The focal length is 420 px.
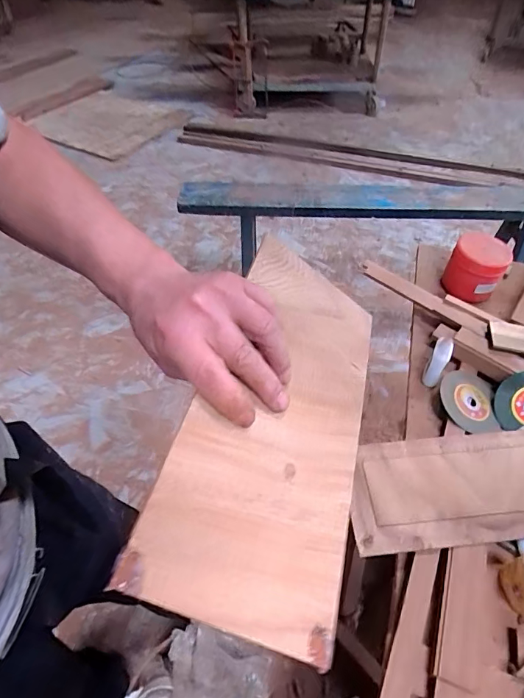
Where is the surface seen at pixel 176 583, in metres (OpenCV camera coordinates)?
(-0.043, 0.119, 0.217)

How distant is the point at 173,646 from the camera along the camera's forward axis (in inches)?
30.52

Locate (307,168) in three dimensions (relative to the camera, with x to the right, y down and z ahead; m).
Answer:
(0.275, -1.076, 2.496)

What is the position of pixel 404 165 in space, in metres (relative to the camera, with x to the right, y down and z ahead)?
(0.830, -1.072, 2.418)

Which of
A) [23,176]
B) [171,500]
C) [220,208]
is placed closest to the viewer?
[171,500]

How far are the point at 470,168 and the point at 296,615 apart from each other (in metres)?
2.74

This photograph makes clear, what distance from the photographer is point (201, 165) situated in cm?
247.5

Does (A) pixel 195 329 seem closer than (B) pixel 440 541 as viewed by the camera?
Yes

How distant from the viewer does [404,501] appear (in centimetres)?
50.6

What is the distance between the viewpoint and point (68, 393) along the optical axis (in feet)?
4.90

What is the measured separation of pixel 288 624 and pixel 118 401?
4.293 feet

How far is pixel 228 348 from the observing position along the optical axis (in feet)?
0.93

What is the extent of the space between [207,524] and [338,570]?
0.338 ft

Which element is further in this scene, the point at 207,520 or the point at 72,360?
the point at 72,360

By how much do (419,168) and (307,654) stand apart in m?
2.67

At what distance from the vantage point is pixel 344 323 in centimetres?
39.4

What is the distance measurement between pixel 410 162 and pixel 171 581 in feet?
8.82

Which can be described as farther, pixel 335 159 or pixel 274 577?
pixel 335 159

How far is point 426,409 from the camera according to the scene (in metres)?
0.63

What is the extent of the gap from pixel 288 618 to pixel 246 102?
9.275 feet

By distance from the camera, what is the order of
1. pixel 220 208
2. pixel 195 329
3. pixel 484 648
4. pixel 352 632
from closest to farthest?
1. pixel 195 329
2. pixel 484 648
3. pixel 352 632
4. pixel 220 208

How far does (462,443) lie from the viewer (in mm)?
557

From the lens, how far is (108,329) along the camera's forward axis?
1.64 meters
